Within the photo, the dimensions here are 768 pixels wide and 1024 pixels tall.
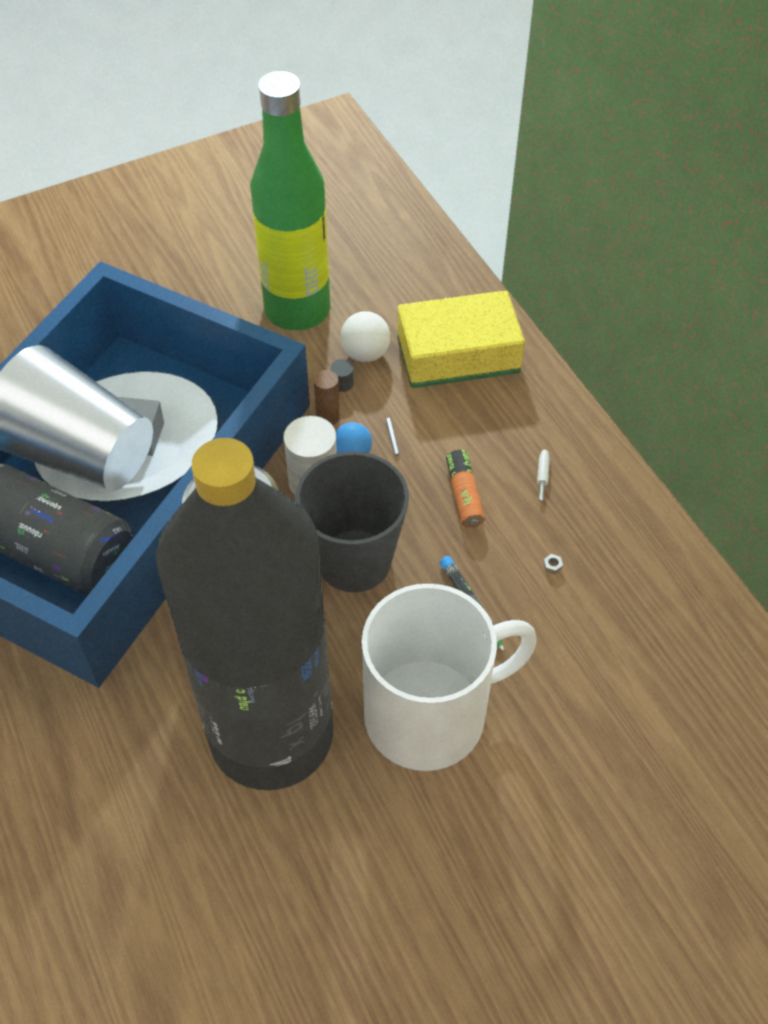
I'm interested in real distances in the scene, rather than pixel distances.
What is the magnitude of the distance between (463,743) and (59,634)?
28.3cm

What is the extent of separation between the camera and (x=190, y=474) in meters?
0.869

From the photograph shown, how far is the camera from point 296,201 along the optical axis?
93.8 cm

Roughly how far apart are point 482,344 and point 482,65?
195.4 cm

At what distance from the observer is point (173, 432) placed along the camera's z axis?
0.968 metres

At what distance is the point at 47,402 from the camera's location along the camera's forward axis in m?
0.867

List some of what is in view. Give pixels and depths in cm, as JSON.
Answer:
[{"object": "sponge", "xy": [460, 339], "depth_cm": 99.3}, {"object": "cup", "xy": [69, 421], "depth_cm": 86.4}]

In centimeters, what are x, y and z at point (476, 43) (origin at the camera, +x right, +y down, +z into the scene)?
(21.6, -109.5, 277.5)

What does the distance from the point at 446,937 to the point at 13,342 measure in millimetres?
628

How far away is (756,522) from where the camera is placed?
1.284m

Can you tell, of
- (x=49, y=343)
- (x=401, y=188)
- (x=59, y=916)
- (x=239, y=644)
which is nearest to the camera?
(x=239, y=644)

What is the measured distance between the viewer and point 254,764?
77.3 centimetres

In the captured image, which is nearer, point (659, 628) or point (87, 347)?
point (659, 628)

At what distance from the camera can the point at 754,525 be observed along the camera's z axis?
128.9 centimetres

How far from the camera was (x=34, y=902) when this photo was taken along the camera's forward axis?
765mm

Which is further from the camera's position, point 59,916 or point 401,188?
point 401,188

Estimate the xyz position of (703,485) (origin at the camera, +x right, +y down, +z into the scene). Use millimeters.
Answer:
(364, -30, 1354)

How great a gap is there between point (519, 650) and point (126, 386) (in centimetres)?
40.9
